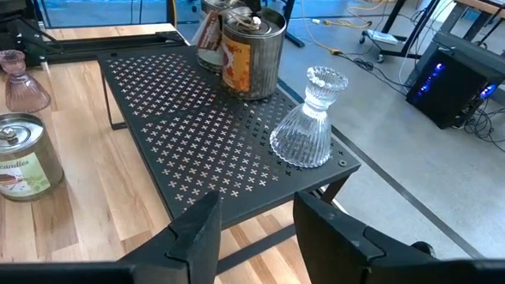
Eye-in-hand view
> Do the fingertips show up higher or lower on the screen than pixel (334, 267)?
Higher
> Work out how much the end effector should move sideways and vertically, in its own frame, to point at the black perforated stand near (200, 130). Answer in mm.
50 millimeters left; 29 millimeters down
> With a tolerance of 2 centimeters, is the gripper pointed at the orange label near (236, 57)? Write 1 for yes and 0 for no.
0
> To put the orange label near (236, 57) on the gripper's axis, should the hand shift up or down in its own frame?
Up
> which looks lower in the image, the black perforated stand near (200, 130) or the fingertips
The fingertips
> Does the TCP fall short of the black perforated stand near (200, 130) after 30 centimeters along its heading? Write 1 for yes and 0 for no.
0
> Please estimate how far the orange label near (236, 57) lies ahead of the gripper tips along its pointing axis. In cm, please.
Approx. 25.3 centimeters
